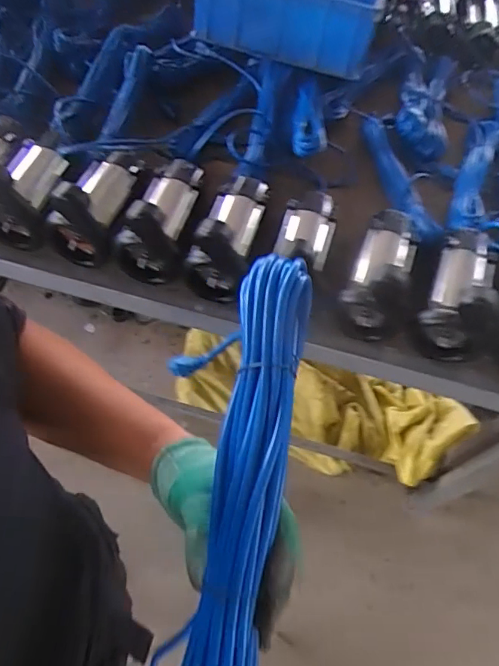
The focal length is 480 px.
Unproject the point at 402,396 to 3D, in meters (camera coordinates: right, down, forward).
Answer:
(0.483, 0.199, 1.505)

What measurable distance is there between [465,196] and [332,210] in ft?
0.883

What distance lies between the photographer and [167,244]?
771 mm

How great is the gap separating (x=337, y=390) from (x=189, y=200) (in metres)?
0.849

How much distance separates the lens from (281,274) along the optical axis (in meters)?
0.383

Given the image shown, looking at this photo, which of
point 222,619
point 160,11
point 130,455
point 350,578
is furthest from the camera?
point 350,578

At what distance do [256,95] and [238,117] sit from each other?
152 mm

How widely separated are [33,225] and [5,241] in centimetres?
6.2

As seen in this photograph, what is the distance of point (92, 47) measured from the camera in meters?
1.135

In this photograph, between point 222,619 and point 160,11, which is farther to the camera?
point 160,11

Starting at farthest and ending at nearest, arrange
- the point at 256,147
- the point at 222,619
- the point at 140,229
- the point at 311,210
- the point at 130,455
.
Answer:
the point at 256,147 > the point at 311,210 > the point at 140,229 > the point at 130,455 > the point at 222,619

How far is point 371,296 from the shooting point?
2.446 ft

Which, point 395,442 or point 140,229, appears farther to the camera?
point 395,442

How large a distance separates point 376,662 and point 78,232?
124.1 centimetres

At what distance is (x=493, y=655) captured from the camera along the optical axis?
3.805 ft

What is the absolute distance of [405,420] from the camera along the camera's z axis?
1390 mm

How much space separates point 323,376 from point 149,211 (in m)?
0.873

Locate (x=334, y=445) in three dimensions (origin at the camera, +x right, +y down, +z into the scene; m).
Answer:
(0.247, 0.327, 1.394)

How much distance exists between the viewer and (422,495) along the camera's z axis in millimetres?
1394

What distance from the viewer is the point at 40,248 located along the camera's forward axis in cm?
85.1

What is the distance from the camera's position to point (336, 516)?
1429 millimetres

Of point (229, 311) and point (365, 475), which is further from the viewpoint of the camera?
point (365, 475)

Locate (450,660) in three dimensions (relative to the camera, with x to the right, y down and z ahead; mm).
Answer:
(495, 807, 1180)
